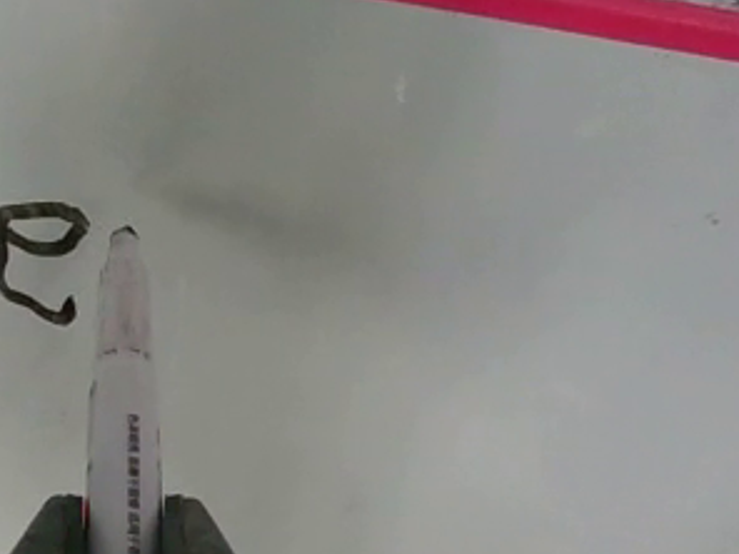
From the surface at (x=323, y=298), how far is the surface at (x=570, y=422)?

About 55 mm.

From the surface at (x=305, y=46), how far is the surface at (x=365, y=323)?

About 54 mm.

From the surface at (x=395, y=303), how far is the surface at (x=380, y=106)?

About 39 mm.

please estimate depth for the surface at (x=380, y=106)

About 175 mm.

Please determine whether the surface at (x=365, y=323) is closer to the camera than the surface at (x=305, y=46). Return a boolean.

False

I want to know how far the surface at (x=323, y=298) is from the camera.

About 197 mm.

